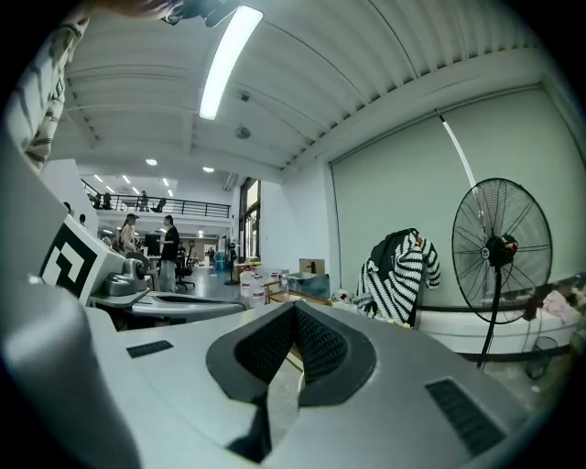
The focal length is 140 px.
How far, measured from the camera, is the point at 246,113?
1385 mm

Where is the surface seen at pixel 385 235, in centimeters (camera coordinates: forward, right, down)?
(143.7, 105.2, 1.4)

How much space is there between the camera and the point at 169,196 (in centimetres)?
501.9

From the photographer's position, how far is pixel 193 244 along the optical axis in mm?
2834

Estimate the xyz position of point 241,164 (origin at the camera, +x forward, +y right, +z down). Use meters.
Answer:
(2.301, -0.964, -1.290)

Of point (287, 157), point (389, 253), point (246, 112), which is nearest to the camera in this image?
point (389, 253)

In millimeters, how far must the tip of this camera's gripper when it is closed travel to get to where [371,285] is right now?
1090

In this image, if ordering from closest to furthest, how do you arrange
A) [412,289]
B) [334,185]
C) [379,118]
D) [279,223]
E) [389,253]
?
1. [412,289]
2. [389,253]
3. [379,118]
4. [334,185]
5. [279,223]

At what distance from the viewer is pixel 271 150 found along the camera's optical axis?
219.2 cm

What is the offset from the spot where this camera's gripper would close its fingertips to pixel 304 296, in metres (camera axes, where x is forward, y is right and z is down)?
(1.204, 0.112, 0.560)

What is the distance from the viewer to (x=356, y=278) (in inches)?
66.57

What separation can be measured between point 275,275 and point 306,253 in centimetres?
69.3

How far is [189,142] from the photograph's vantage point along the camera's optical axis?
1.495 metres

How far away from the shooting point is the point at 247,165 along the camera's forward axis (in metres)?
2.373

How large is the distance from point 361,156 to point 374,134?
14.02 inches

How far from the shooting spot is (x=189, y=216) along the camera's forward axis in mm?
5486

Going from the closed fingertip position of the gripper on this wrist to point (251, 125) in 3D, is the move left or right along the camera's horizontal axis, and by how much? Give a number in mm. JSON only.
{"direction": "left", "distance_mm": 590}

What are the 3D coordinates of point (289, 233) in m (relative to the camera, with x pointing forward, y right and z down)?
(2.613, -0.077, -0.029)

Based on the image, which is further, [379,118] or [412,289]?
[379,118]

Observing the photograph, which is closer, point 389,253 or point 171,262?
point 389,253

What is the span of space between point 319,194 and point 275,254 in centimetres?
163.0

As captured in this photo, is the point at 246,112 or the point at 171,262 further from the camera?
the point at 171,262

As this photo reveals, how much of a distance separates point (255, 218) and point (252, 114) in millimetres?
3472

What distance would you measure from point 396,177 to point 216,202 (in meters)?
6.933

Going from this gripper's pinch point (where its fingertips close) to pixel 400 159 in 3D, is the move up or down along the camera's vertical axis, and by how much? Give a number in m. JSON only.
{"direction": "up", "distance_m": 0.927}

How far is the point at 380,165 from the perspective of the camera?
1.478m

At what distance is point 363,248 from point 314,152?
5.412 feet
